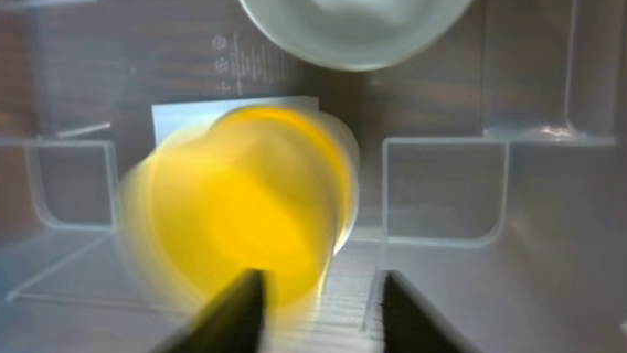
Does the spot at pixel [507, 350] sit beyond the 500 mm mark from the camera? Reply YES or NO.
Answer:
NO
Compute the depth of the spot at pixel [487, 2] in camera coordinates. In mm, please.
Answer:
208 mm
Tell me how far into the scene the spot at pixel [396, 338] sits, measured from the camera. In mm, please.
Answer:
80 mm
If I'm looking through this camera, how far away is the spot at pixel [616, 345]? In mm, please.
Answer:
229 mm
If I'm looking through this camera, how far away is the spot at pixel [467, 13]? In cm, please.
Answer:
21.1 cm
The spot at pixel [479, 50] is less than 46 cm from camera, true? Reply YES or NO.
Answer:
YES
